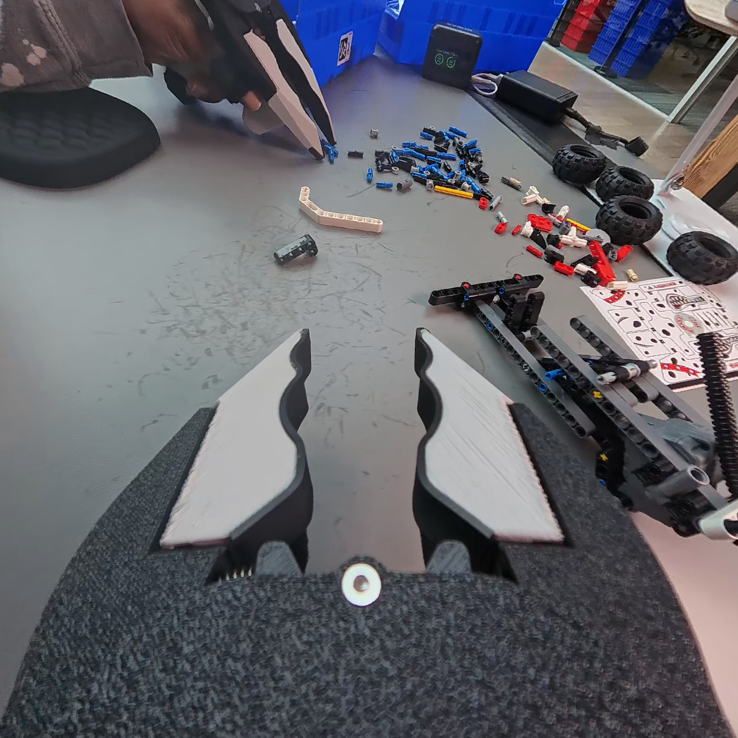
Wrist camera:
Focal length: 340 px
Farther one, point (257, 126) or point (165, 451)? Point (257, 126).
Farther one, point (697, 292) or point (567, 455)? Point (697, 292).
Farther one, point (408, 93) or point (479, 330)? Point (408, 93).
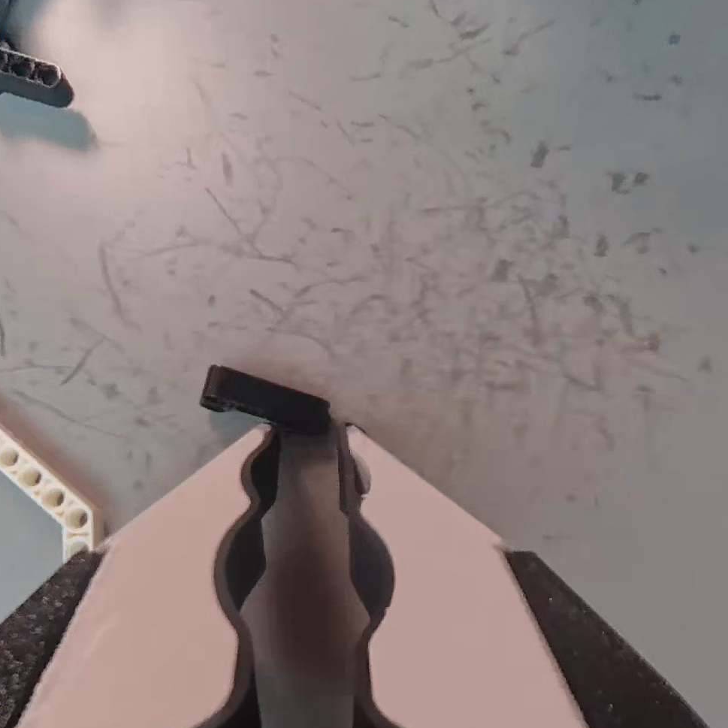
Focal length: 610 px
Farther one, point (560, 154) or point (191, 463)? Point (560, 154).
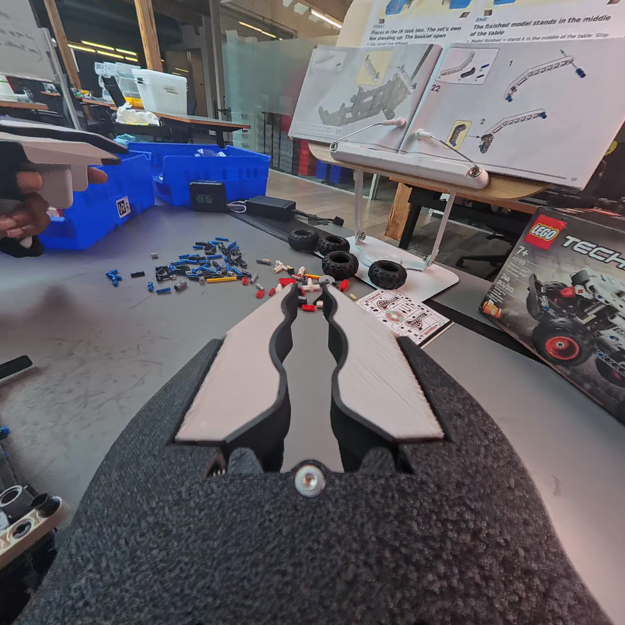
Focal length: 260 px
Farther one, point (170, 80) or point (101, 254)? Point (170, 80).
